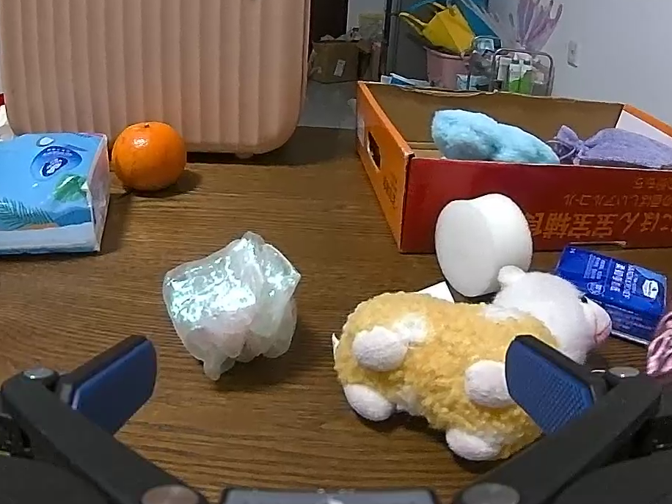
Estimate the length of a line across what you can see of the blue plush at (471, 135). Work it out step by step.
Actual size ≈ 7.5 cm
Opposite edges: (432, 133), (539, 139)
Apparent size = √((539 − 432)² + (139 − 133)²) = 107 px
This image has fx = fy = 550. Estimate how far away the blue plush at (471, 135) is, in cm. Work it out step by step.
Distance from the camera = focal length × actual size ÷ apparent size = 550 × 7.5 ÷ 107 = 38.6 cm
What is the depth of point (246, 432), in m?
0.223
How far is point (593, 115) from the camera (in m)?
0.578
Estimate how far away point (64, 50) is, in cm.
44.7
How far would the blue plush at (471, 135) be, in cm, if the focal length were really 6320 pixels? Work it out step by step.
Distance from the camera = focal length × actual size ÷ apparent size = 6320 × 7.5 ÷ 107 = 443.0 cm
